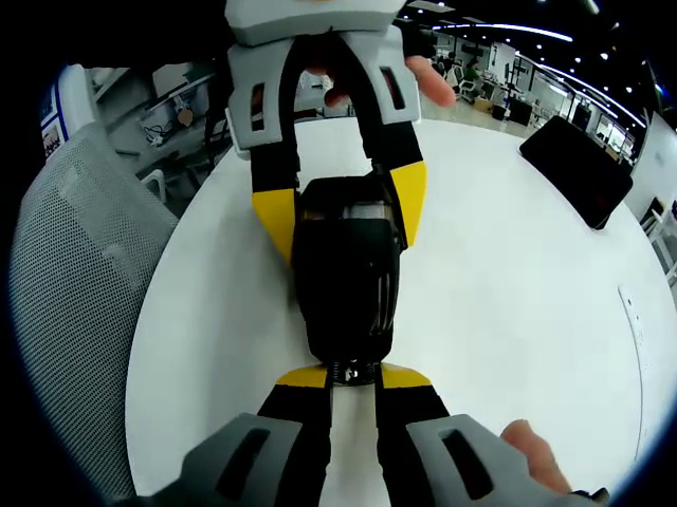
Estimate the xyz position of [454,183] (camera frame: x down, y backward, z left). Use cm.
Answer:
(-9.0, -23.4, -12.8)

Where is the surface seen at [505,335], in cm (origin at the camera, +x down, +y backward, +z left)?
(5.5, -12.6, -11.4)

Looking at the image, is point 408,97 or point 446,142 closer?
point 408,97

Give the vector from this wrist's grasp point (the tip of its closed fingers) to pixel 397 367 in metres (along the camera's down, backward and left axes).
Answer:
(-0.011, 0.030, -0.020)

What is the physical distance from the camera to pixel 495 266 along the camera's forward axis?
162 millimetres

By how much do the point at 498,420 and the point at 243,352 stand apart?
6.98 inches

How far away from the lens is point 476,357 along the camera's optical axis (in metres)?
0.12

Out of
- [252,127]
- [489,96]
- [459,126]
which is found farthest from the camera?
[489,96]

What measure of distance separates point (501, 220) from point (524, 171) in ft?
0.59

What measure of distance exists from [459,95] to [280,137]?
526.9cm

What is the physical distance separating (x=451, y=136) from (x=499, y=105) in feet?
15.95

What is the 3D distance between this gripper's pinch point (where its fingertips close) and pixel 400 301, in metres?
0.05

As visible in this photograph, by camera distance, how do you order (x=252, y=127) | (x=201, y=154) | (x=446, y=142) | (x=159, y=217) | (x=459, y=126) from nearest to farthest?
1. (x=252, y=127)
2. (x=159, y=217)
3. (x=446, y=142)
4. (x=459, y=126)
5. (x=201, y=154)

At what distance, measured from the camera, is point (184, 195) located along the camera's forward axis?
112.5 centimetres

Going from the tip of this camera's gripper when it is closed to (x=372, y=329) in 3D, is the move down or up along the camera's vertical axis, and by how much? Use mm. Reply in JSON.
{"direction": "up", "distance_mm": 33}

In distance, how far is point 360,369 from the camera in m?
0.10

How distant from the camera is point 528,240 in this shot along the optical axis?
0.581 feet

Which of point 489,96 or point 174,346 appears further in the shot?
point 489,96

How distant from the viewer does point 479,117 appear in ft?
9.01

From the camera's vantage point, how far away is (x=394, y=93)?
0.09 metres

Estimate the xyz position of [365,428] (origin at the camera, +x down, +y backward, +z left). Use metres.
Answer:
(0.097, -0.101, -0.011)

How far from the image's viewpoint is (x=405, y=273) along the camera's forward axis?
164 mm

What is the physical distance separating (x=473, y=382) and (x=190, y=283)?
0.774 ft

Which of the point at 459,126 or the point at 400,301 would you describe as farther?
the point at 459,126

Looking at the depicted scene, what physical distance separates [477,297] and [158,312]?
274 mm

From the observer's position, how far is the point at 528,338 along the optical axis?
12.0cm

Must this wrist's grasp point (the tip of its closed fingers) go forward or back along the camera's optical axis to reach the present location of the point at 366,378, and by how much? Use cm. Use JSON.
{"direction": "back", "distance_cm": 2.4}
